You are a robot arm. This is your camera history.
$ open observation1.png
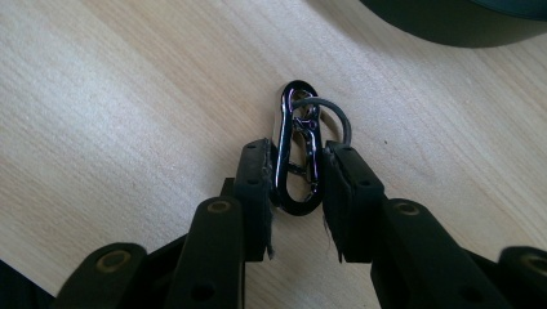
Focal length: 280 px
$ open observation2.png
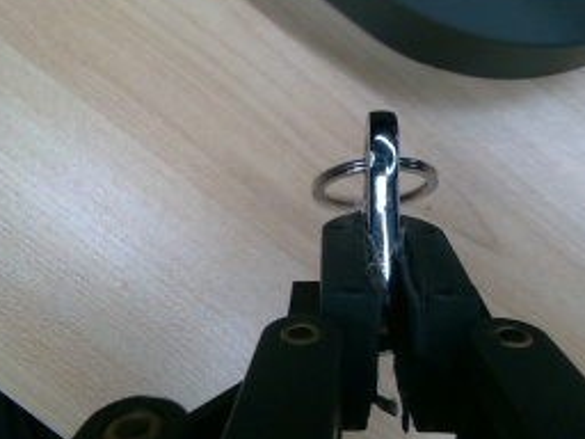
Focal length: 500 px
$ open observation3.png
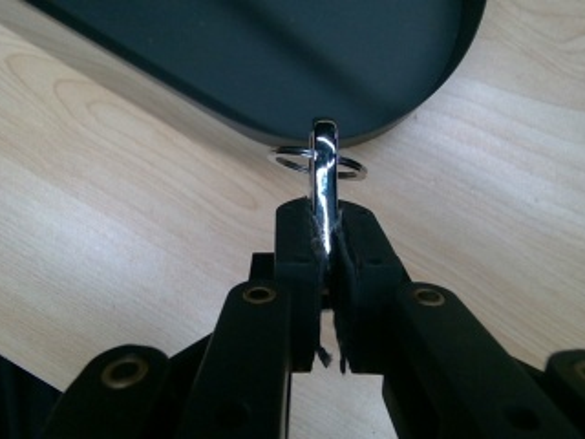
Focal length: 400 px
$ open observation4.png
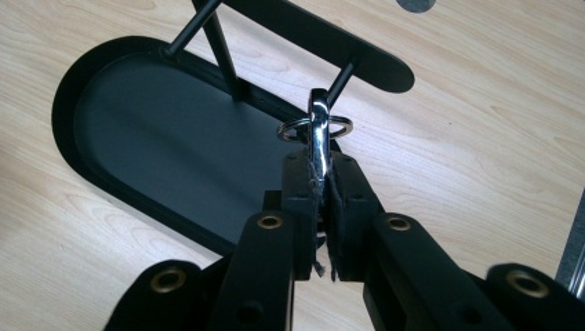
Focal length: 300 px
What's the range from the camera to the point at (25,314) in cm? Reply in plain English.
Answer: The distance between the lens and the point at (25,314) is 28.0 centimeters.
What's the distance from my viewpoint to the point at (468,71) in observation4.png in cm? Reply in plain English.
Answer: The point at (468,71) in observation4.png lies at roughly 33.0 centimeters from the camera.
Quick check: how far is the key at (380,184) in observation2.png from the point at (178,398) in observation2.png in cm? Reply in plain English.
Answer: Measured point to point, the key at (380,184) in observation2.png and the point at (178,398) in observation2.png are 11.0 centimeters apart.
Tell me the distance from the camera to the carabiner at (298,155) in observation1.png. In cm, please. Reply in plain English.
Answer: Along the camera's viewing axis, the carabiner at (298,155) in observation1.png is 9.6 centimeters out.
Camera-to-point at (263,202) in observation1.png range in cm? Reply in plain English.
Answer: The point at (263,202) in observation1.png sits 7.1 centimeters from the camera.
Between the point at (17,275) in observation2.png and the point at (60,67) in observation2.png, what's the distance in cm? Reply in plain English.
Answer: Taking depth into account, the point at (17,275) in observation2.png and the point at (60,67) in observation2.png are 6.8 centimeters apart.
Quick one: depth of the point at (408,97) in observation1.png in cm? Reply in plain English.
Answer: Measured from the camera, the point at (408,97) in observation1.png is 11.2 centimeters away.
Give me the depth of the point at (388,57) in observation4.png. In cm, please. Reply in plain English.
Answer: From where the picture was taken, the point at (388,57) in observation4.png is about 11.1 centimeters away.
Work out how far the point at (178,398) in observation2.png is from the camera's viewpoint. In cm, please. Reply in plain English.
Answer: The depth of the point at (178,398) in observation2.png is 16.0 centimeters.
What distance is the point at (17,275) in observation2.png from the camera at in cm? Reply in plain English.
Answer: The depth at the point at (17,275) in observation2.png is 16.7 centimeters.
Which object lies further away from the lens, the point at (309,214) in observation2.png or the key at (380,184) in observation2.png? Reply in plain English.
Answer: Comparing how far the point at (309,214) in observation2.png and the key at (380,184) in observation2.png are from the camera, the farther is the point at (309,214) in observation2.png.
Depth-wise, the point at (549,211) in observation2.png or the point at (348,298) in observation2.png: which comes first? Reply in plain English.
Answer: Of the point at (348,298) in observation2.png and the point at (549,211) in observation2.png, the one nearer the lens is the point at (348,298) in observation2.png.
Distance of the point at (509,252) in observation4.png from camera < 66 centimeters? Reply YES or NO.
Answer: YES
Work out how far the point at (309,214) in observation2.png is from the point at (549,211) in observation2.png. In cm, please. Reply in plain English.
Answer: Between the point at (309,214) in observation2.png and the point at (549,211) in observation2.png, the distance is 7.6 centimeters.
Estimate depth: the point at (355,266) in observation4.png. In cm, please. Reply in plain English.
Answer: From the lens, the point at (355,266) in observation4.png is about 8.1 centimeters away.
